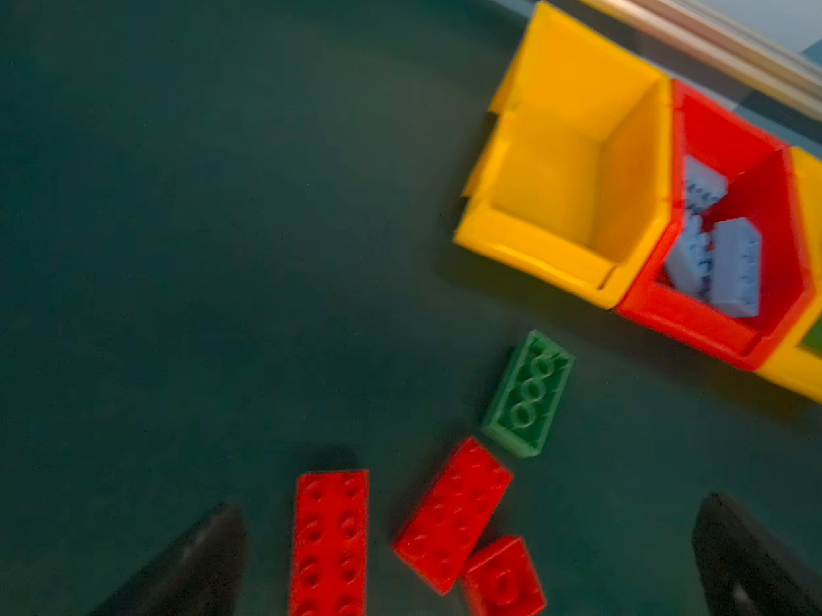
Is the gripper's horizontal pixel coordinate larger or smaller than the green lego located at x=529, y=393's, when x is measured from the right edge of the camera image?
[1] larger [2] smaller
-> 1
Suppose the image is mirrored across its horizontal midline. Is the red bin located at x=714, y=137 then left or right of centre?
[1] right [2] left
-> 1
